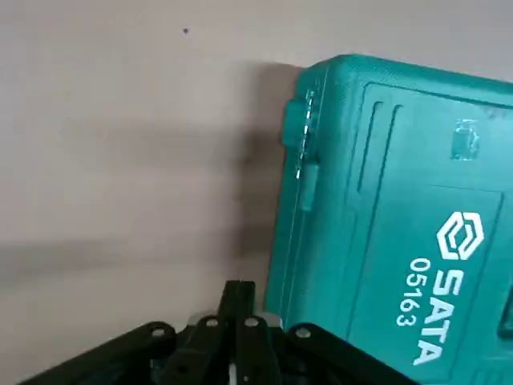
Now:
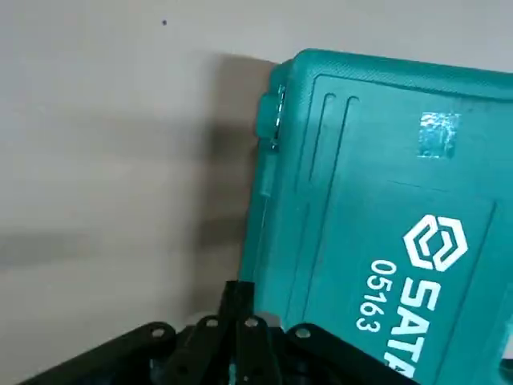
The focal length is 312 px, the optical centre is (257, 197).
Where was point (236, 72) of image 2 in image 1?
[269, 79]
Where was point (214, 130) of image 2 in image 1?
[250, 138]
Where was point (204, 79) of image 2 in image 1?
[237, 88]
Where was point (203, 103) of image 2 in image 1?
[237, 111]
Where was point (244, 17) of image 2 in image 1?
[276, 23]
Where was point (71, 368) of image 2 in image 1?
on the gripper
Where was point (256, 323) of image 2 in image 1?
on the gripper
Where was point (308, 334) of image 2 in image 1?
on the gripper
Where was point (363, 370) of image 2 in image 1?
on the gripper
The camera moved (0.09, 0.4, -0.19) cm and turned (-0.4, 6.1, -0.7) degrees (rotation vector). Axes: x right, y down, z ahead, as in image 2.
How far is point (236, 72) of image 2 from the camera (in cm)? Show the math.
Same point in image 1: (269, 79)
Lens distortion: small
Corrected for the turn = (269, 79) rotated by (0.4, -6.1, 0.7) degrees = (237, 76)
Shift in y = 76 − 72 = 4 px, too small to triangulate
Depth by eye ≈ 26.7 cm
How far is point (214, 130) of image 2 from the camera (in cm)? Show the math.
Same point in image 1: (250, 138)
Lens distortion: small
Corrected for the turn = (250, 138) rotated by (0.4, -6.1, 0.7) degrees = (217, 135)
Shift in y = 135 − 130 = 5 px, too small to triangulate
Depth by eye ≈ 27.1 cm
